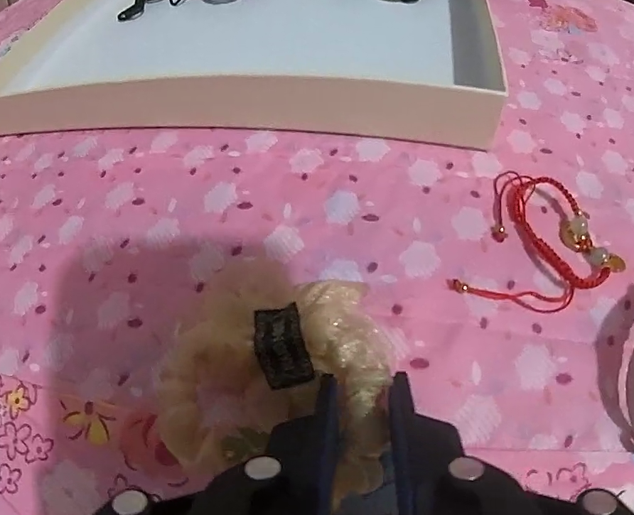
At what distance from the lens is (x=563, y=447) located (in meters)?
0.119

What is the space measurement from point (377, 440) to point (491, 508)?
0.167 ft

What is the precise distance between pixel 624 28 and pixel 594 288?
0.846 ft

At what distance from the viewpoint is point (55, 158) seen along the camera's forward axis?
0.712 feet

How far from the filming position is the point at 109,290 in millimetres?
166

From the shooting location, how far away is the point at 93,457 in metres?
0.129

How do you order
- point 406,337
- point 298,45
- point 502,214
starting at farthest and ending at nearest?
point 298,45 > point 502,214 > point 406,337

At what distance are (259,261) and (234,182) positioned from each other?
4.4 centimetres

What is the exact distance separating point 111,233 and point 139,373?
0.229 feet

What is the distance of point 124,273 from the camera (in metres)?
0.170

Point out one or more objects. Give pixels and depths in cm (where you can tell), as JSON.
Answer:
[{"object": "white tray", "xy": [246, 104], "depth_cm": 19.5}, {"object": "cream fluffy scrunchie", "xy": [232, 366], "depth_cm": 13.1}, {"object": "red string bracelet", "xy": [555, 246]}]

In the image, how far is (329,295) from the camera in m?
0.136

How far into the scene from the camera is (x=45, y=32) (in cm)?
27.4

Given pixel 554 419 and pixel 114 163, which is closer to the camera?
pixel 554 419

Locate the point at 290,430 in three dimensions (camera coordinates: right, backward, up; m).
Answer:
(-0.007, -0.094, -0.039)

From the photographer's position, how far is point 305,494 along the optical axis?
0.073 meters

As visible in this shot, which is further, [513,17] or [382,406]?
[513,17]

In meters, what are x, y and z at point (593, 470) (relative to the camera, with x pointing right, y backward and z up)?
(0.091, -0.113, -0.072)
